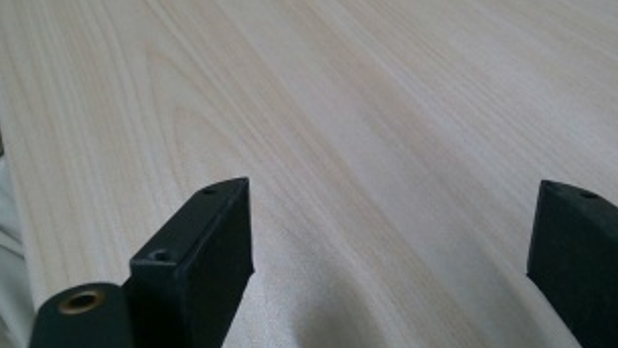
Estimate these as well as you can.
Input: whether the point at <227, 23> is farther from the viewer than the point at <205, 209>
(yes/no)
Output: Yes
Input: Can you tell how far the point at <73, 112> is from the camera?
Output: About 18.7 centimetres.
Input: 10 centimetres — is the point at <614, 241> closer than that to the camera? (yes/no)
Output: Yes
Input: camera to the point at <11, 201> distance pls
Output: The point at <11, 201> sits about 28.4 centimetres away.
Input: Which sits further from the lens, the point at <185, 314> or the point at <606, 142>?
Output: My answer is the point at <606, 142>.
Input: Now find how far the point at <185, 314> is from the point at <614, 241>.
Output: Roughly 6.6 centimetres in a straight line.
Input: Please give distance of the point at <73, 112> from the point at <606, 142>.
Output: I get 19.4 centimetres.
